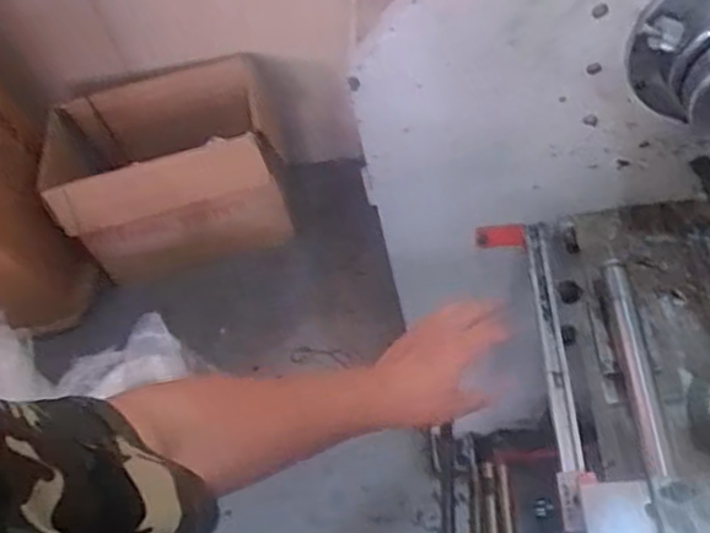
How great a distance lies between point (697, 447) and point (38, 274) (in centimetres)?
150.4

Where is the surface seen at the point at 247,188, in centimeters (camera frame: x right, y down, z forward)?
(-25.9, -18.8, 178.6)

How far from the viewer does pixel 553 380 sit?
83.9 cm

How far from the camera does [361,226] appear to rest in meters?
1.991

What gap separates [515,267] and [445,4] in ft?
1.360

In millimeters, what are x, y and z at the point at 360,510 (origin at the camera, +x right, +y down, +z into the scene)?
(11, 492, 1497)

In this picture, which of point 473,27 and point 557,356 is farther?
point 557,356

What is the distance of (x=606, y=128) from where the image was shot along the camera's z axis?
846mm

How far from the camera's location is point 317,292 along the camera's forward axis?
1.853 metres

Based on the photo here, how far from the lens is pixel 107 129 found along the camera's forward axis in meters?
1.881

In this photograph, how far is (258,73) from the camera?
202.6 cm

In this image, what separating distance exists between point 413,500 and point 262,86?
1205 millimetres

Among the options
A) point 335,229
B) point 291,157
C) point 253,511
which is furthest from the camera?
point 291,157

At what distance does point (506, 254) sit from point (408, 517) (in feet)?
2.271

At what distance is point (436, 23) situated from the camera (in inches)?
29.22

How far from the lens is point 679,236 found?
35.65 inches

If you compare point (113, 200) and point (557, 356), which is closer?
point (557, 356)

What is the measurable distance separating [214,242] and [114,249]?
9.59 inches

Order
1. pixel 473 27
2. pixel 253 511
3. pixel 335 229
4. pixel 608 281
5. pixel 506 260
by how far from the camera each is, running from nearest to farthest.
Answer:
pixel 473 27, pixel 608 281, pixel 506 260, pixel 253 511, pixel 335 229

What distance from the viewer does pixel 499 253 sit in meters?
1.012

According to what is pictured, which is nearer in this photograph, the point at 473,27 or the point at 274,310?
the point at 473,27

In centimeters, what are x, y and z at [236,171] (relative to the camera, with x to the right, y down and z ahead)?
(-27.8, -22.3, 174.2)

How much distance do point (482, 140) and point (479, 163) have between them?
37mm
